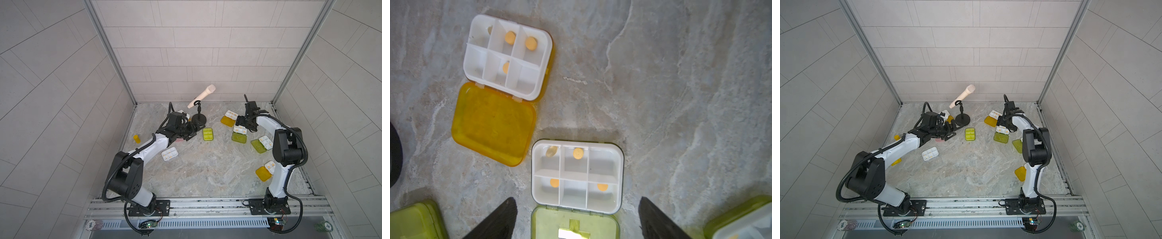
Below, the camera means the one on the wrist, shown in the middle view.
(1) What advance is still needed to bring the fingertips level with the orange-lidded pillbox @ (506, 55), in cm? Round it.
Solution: 10
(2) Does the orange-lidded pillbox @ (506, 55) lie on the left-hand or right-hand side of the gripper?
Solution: left
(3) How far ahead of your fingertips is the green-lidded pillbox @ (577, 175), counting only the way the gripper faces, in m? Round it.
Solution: 0.05
